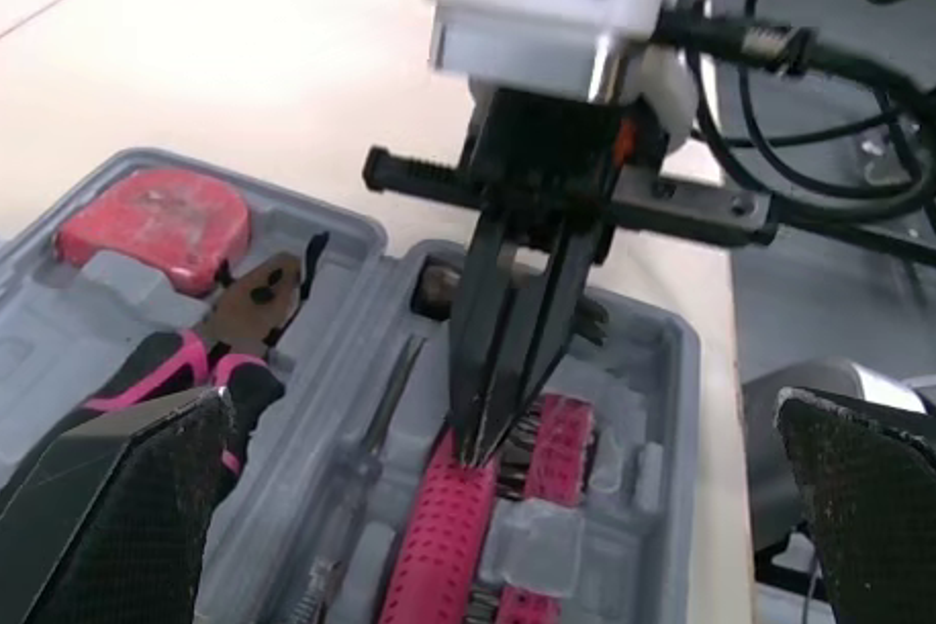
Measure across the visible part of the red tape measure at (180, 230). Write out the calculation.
Actual span ≈ 6.0 cm
Edge pixels: (86, 204), (246, 248)
Span in pixels = sqrt((246 - 86)^2 + (248 - 204)^2) = 166 px
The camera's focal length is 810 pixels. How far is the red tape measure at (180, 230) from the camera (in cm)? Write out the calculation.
Depth = focal length * actual span / span in pixels = 810 * 6.0 / 166 = 29.3 cm
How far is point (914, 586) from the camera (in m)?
0.074
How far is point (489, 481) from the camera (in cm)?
24.7
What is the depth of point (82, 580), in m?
0.062
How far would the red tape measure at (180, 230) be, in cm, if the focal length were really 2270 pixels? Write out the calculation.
Depth = focal length * actual span / span in pixels = 2270 * 6.0 / 166 = 82.0 cm
